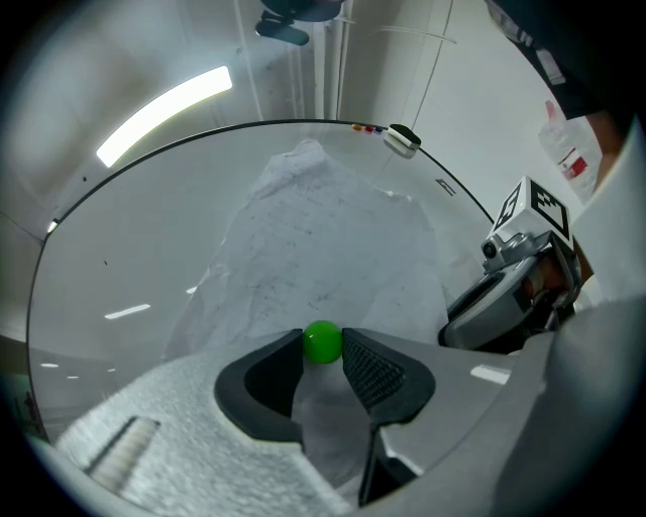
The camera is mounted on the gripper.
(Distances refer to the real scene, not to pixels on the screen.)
Operator: Determine the distance from the point at column 219, row 207 to the point at column 244, row 178. Tell me briefly.
Robot: Estimated: 2.2 in.
Operator: please estimate depth for the board eraser near column 404, row 138
Answer in a sentence.
Robot: It's about 15.3 in away.
Operator: Give me the range from the camera to the round green magnet near column 323, row 341. Tell me briefly.
Robot: Roughly 3.8 in from the viewpoint.
Operator: Does the point at column 434, row 137 lie farther from the camera than the point at column 446, row 266? Write 1 for yes and 0 for no.
Robot: 1
Operator: Taking depth into account, what's the distance between the point at column 365, row 394 and the point at column 434, row 137? Tell me briefly.
Robot: 65.1 in or so.
Operator: Which object lies further away from the lens, the point at column 219, row 207 or the point at column 346, row 332? Answer in a sentence.
Robot: The point at column 219, row 207, it's more distant.
Operator: How far is the round green magnet near column 323, row 341 from the board eraser near column 404, row 138? Tell me briefly.
Robot: 23.3 in or so.
Operator: Measure how far the point at column 219, row 142 and the point at column 346, row 332 are from each other. Answer in a sentence.
Robot: They're about 14.2 in apart.
